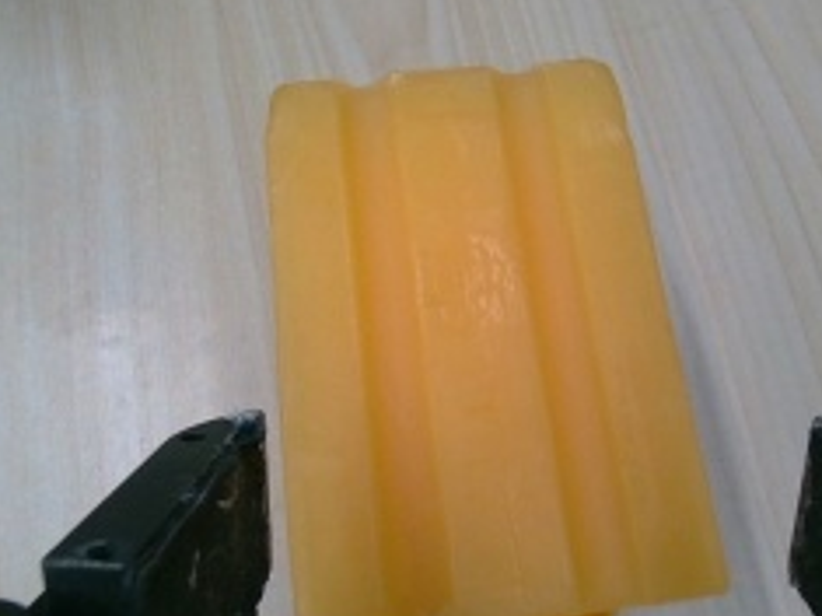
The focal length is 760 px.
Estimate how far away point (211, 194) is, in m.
0.241
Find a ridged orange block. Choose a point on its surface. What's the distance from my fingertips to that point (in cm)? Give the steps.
Where the fingertips would meet: pixel (517, 446), depth ~ 11.2 cm
Ridged orange block: pixel (498, 488), depth ~ 12.8 cm
Forward = object depth - fingertip depth = 12.8 - 11.2 = 1.6 cm
Right of the fingertips ~ -0.2 cm
Down from the fingertips ~ 0.8 cm
Distance = sqrt(forward**2 + right**2 + down**2) = sqrt(1.6**2 + (-0.2)**2 + 0.8**2) = 1.8 cm
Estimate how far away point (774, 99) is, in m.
0.255
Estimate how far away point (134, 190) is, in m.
0.241
